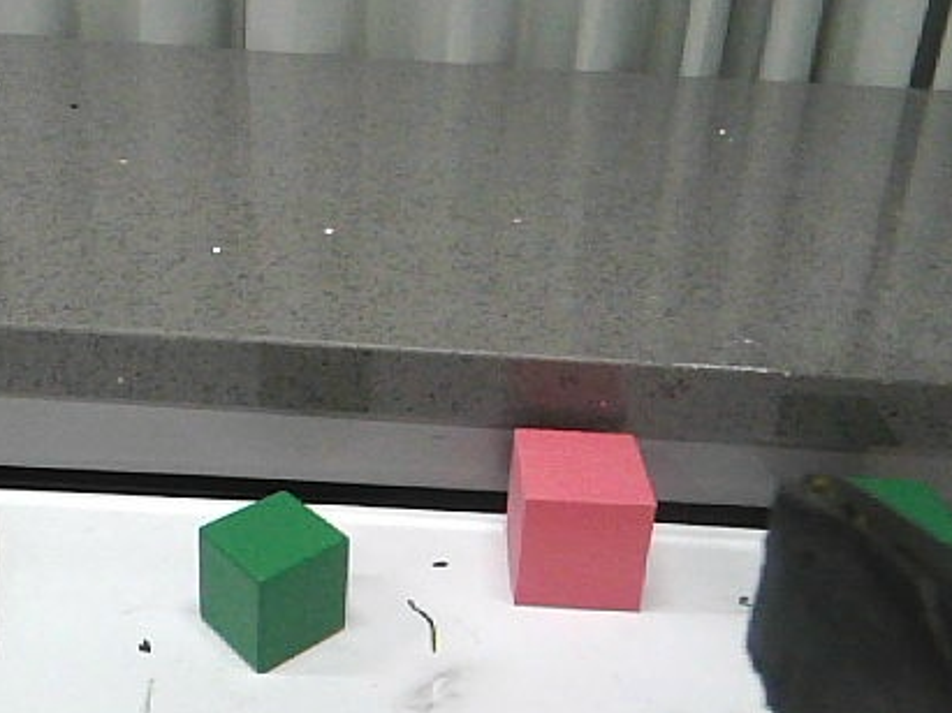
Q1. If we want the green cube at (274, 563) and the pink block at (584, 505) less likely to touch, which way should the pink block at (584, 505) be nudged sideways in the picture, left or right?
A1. right

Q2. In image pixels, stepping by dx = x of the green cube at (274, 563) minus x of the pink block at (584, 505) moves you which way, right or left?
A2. left

